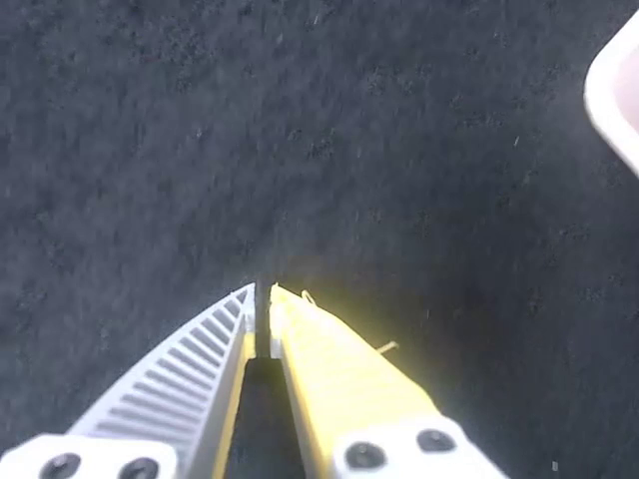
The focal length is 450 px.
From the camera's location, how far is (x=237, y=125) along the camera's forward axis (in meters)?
0.136

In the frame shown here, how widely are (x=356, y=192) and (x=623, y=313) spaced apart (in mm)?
102

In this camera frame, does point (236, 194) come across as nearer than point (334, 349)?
No

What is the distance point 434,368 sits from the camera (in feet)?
0.478

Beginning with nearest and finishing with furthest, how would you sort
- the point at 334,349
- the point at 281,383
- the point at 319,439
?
the point at 319,439
the point at 334,349
the point at 281,383

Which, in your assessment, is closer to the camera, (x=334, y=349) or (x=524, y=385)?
(x=334, y=349)

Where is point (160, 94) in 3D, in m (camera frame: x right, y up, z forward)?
(-0.043, 0.041, 0.133)

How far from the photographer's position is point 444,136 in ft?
0.482

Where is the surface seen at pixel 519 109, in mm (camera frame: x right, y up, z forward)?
(70, 41, 151)

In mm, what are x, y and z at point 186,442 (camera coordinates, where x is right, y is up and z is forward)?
(-20, -34, 75)

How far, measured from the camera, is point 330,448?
7.4cm

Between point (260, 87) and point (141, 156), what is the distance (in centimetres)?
4.1

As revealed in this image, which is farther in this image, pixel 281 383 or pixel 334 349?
pixel 281 383

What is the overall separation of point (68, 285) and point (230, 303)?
0.157ft

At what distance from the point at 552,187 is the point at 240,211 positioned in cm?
10.4

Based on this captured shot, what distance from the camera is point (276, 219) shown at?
0.451ft

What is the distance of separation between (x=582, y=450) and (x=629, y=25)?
146mm

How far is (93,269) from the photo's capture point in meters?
0.129

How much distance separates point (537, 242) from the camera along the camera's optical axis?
151 millimetres

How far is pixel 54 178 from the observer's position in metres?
0.127

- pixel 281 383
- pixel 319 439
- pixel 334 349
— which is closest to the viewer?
pixel 319 439

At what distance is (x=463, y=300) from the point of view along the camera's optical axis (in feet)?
0.485

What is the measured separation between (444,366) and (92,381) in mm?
106
